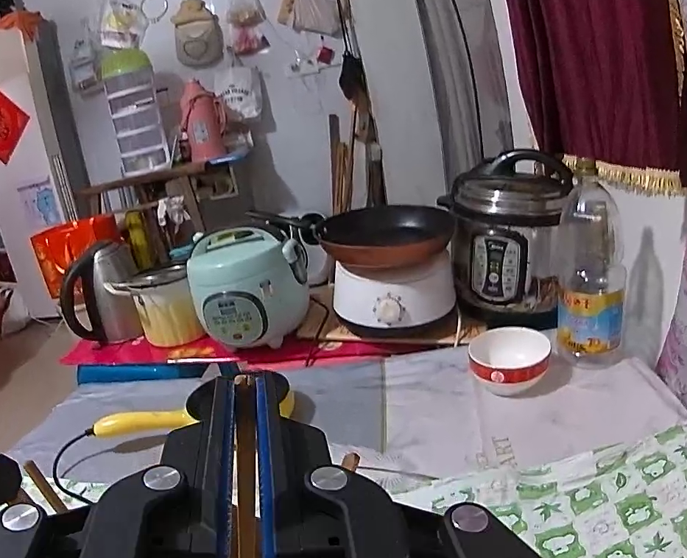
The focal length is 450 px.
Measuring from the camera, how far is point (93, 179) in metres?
2.24

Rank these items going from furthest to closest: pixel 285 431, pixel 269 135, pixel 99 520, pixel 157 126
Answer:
pixel 269 135 → pixel 157 126 → pixel 285 431 → pixel 99 520

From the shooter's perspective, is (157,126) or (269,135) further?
(269,135)

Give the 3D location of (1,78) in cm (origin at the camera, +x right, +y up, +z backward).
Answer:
(-170.2, 106.7, -167.2)

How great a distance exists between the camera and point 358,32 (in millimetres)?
1869

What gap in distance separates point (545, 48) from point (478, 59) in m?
1.38

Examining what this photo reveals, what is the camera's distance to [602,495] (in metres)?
0.36

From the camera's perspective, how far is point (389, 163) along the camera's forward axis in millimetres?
2116

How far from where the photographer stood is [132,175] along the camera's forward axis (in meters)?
1.88

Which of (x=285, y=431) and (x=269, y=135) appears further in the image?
(x=269, y=135)

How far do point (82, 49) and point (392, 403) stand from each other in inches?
95.39

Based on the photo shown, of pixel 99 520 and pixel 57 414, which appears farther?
pixel 57 414

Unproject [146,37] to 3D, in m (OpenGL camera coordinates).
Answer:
(-0.976, 1.287, -1.968)

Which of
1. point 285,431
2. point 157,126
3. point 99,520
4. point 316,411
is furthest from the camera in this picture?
point 157,126

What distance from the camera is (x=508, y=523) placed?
361 millimetres

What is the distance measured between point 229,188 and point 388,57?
96.8 cm

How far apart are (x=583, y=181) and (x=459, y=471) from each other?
41.2 centimetres

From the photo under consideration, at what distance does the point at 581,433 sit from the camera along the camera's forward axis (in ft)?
1.52

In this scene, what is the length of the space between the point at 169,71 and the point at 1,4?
3.547 feet

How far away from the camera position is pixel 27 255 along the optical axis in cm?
208.5

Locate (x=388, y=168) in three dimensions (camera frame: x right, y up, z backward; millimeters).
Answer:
(226, 524, -2125)

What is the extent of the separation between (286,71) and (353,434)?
1.98 meters

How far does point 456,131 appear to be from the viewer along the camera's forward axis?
209.6 cm
